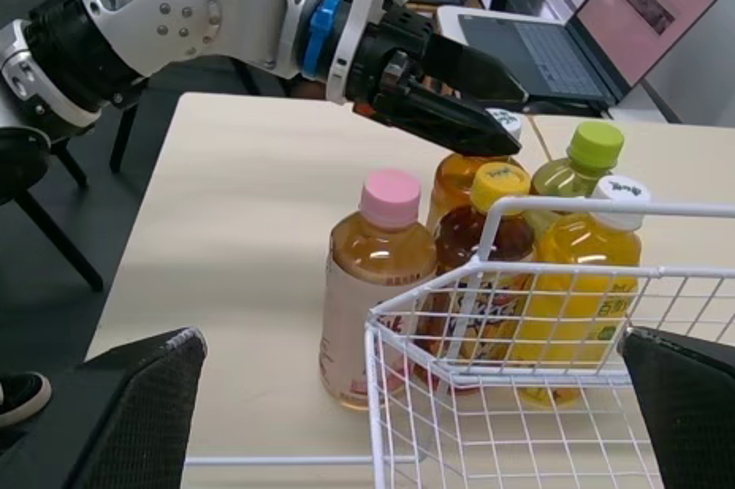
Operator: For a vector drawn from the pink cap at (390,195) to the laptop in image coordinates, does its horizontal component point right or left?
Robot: Right
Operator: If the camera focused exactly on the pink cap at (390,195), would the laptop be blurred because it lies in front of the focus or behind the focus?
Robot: Behind the focus
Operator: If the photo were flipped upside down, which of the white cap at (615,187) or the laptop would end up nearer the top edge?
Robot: The white cap
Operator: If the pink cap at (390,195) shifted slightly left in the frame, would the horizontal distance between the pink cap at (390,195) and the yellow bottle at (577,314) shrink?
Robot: No
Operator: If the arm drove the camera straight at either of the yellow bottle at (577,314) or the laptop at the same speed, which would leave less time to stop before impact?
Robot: The yellow bottle
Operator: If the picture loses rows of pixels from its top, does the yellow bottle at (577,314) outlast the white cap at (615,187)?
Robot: Yes
